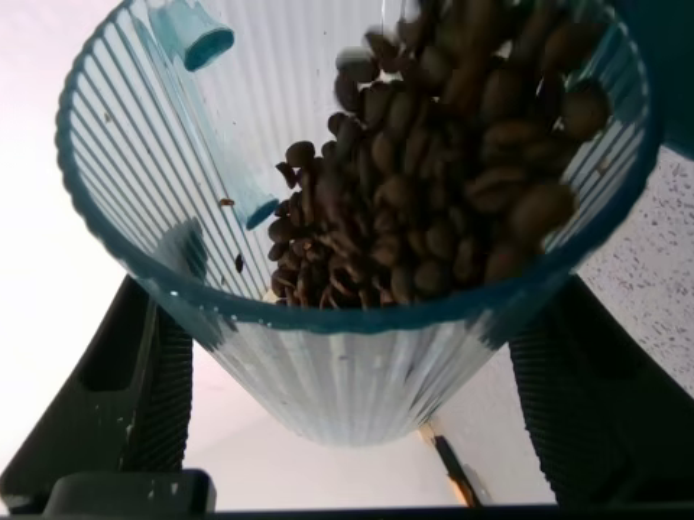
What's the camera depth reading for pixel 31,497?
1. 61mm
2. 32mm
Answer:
1
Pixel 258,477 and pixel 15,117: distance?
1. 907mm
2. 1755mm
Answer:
1
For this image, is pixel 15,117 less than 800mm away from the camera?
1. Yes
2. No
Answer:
1
